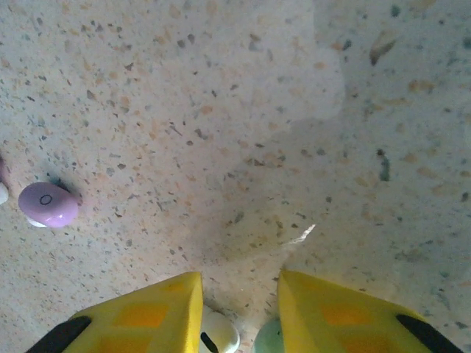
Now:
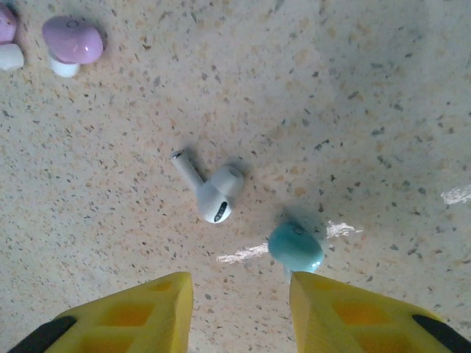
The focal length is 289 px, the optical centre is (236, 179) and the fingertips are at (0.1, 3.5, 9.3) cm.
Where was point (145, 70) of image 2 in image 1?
[118, 231]
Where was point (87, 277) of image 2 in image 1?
out of view
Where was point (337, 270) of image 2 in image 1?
out of view
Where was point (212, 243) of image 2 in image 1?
out of view
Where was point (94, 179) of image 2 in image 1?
[77, 295]
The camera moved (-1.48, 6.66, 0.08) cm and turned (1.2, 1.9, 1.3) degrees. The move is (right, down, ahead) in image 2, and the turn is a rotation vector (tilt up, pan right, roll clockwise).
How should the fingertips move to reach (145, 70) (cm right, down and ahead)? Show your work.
Same point in image 1: (118, 231)
Lens distortion: small
With the camera's turn undone = (118, 231) rotated by (-1.2, -1.9, -1.3) degrees = (107, 241)
Parallax in y = 241 - 70 = 171 px
Pixels from centre = 241 - 179 = 62 px
Depth = (focal length * move down - pixels from centre * move ahead) / parallax = (289 * 6.66 - 62 * 0.08) / 171 = (1924.74 - 4.96) / 171 = 1919.78 / 171 = 11.2 cm
Right of the camera = (x - centre x) * depth / focal length = (145 - 236) * 11.2 / 289 = -3.5 cm
Down from the camera = (y - centre y) * depth / focal length = (70 - 179) * 11.2 / 289 = -4.2 cm
Offset = (right, down, depth) - fingertips = (-3.5, -4.2, 11.2) - (0.1, 3.5, 9.3) = (-3.6, -7.7, 1.9) cm
Would closing now pinch that exact spot? no
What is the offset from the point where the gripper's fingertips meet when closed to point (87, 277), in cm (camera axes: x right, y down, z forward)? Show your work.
Same point in image 1: out of view, so can't triangulate
Depth by eye ~ 18.6 cm
Right of the camera = (x - centre x) * depth / focal length = (87 - 236) * 18.6 / 289 = -9.6 cm
Down from the camera = (y - centre y) * depth / focal length = (277 - 179) * 18.6 / 289 = 6.3 cm
Offset = (right, down, depth) - fingertips = (-9.6, 6.3, 18.6) - (0.1, 3.5, 9.3) = (-9.7, 2.8, 9.3) cm
Would closing now pinch that exact spot? no
